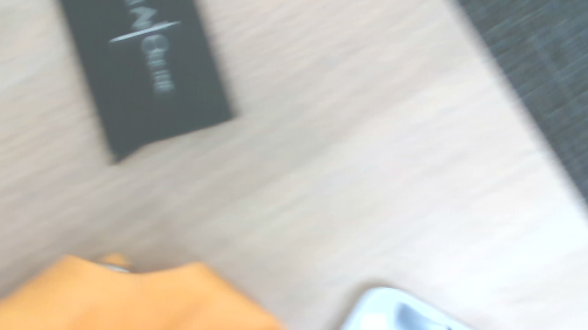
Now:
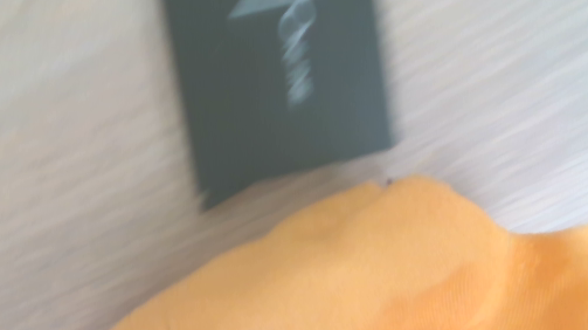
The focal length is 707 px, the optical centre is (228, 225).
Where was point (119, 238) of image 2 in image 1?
[60, 186]
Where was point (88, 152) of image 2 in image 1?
[37, 128]
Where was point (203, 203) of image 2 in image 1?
[115, 159]
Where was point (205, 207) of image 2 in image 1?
[116, 162]
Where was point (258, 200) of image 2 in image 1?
[153, 156]
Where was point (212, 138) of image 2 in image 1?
[117, 114]
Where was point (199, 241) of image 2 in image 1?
[114, 186]
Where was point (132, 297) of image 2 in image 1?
[71, 227]
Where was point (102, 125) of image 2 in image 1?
[45, 110]
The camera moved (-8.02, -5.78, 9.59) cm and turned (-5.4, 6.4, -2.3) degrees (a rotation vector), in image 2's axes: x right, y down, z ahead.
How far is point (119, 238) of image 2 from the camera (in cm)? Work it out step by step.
Match in image 1: (60, 186)
Lens distortion: small
Without the rotation = (60, 186) rotated by (5.4, -6.4, 2.3) degrees = (-25, 107)
Parallax in x = -25 - 119 = -144 px
Pixels from centre = -25 - 228 = -253 px
Depth = (focal length · move right - pixels from centre · move ahead) / parallax = (707 · (-8.02) - (-253) · 9.59) / (-144) = (-5670.14 - (-2426.27)) / (-144) = -3243.87 / (-144) = 22.5 cm
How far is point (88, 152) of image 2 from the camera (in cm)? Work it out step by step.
Match in image 1: (37, 128)
Lens distortion: small
Without the rotation = (37, 128) rotated by (5.4, -6.4, 2.3) degrees = (-50, 44)
Parallax in x = -50 - 88 = -138 px
Pixels from centre = -50 - 228 = -278 px
Depth = (focal length · move right - pixels from centre · move ahead) / parallax = (707 · (-8.02) - (-278) · 9.59) / (-138) = (-5670.14 - (-2666.02)) / (-138) = -3004.12 / (-138) = 21.8 cm
